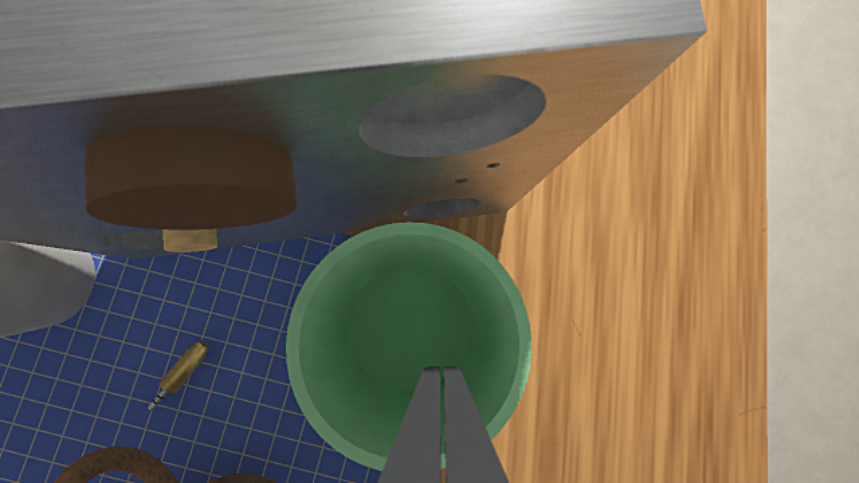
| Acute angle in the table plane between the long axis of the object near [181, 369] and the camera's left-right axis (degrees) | 53 |
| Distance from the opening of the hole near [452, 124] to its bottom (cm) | 1.1 |
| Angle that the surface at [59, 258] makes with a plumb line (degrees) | 8 |
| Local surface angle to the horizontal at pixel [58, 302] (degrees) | 82 |
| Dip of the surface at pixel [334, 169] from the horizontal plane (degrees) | 90 |
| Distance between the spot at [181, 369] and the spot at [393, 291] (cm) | 11.9 |
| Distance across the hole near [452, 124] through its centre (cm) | 4.8 |
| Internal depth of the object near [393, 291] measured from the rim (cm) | 9.1 |
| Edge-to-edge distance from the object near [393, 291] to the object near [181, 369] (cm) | 7.0 |
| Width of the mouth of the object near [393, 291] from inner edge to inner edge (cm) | 7.8 |
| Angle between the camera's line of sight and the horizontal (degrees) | 82 |
